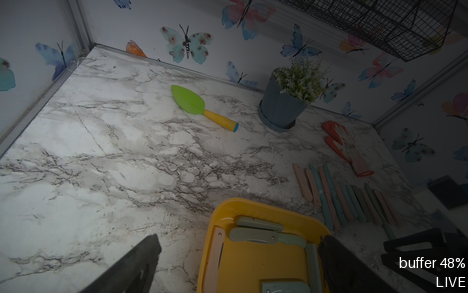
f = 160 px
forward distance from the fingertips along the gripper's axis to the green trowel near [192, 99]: 395 mm
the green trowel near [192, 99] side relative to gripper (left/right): Left
